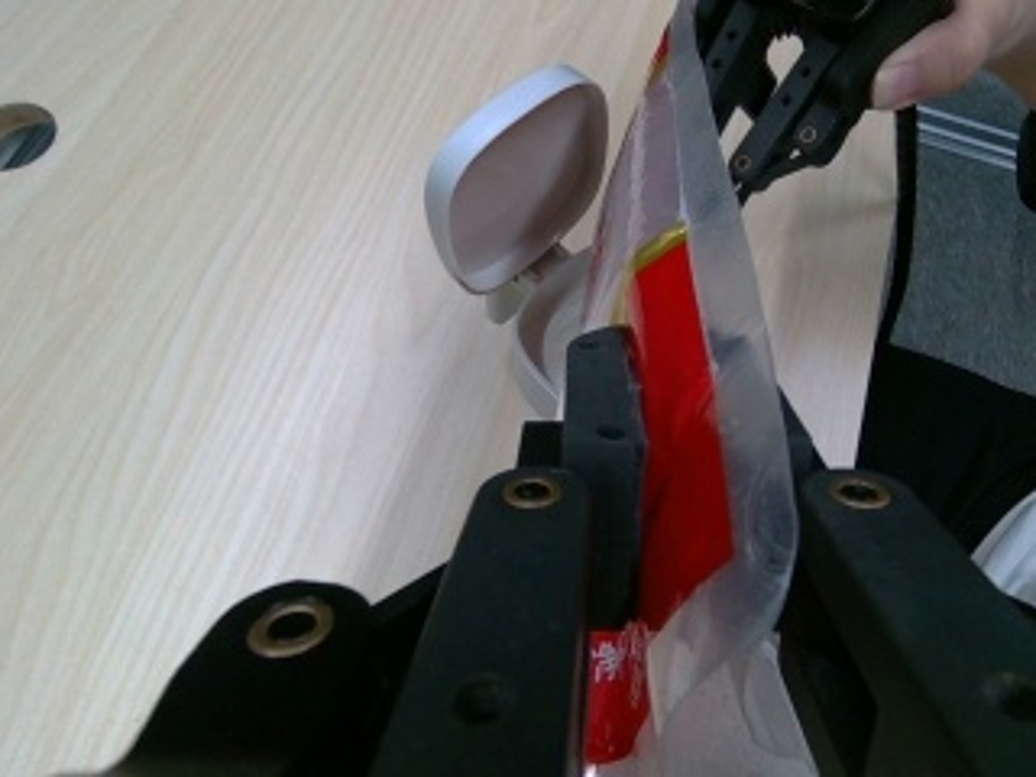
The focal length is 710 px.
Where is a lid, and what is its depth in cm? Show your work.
Pixel: (516, 169)
Opposite edges: (440, 253), (601, 93)
Span in the image = √((601 − 440)² + (253 − 93)²) = 227 px
Physical span ≈ 7.5 cm
Distance = focal length × physical span ÷ span in the image = 710 × 7.5 ÷ 227 = 23.5 cm
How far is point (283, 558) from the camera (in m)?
0.332
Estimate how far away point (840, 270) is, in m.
0.411
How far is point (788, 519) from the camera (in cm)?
7.6
